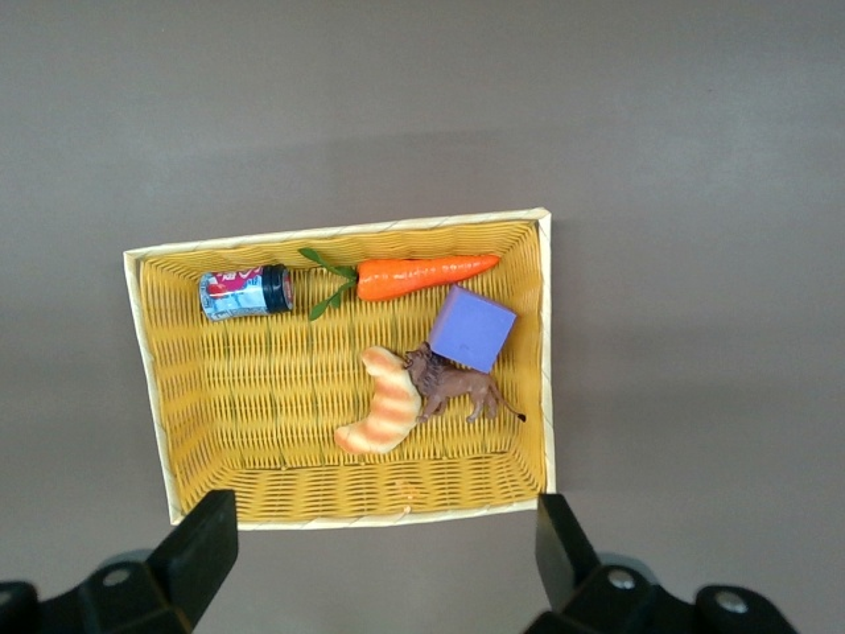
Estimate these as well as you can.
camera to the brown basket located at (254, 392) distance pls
546 mm.
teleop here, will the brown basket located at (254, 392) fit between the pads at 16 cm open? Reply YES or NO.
NO.
